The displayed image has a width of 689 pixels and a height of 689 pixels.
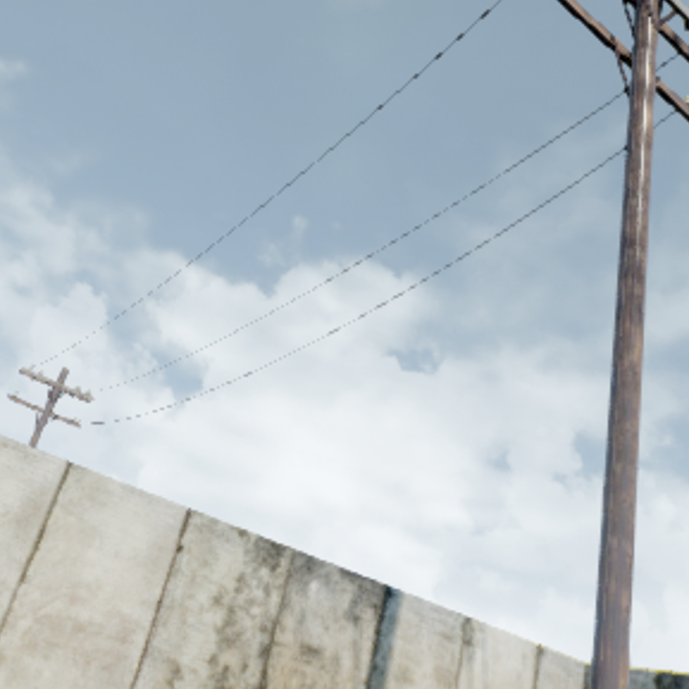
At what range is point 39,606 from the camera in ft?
20.9

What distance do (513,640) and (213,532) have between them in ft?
13.7

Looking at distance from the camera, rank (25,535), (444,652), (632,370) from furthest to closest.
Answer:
(444,652)
(25,535)
(632,370)

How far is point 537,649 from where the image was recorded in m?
9.54

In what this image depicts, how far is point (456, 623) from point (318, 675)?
1930mm

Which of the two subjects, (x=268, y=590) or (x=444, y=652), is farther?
(x=444, y=652)

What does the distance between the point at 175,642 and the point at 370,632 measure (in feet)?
7.21

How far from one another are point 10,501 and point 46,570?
25.7 inches

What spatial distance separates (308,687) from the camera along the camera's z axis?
301 inches

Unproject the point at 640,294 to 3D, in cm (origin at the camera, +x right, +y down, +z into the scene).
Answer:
(228, -39, 593)

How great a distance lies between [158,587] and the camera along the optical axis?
22.9ft

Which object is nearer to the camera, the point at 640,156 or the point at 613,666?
the point at 613,666

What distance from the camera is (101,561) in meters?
6.75

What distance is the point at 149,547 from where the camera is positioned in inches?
277

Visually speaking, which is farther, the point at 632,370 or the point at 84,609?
the point at 84,609

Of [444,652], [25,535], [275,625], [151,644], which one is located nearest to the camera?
[25,535]

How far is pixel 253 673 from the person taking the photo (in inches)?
289

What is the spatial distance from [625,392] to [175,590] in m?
4.32

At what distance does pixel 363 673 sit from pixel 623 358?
4428 millimetres

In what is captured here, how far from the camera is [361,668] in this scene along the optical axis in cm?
803

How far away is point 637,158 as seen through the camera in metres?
6.52

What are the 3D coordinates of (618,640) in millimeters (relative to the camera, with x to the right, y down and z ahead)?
(1685, 1812, 4838)

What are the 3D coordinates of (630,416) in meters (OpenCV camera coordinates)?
(2.02, 0.50, 5.48)
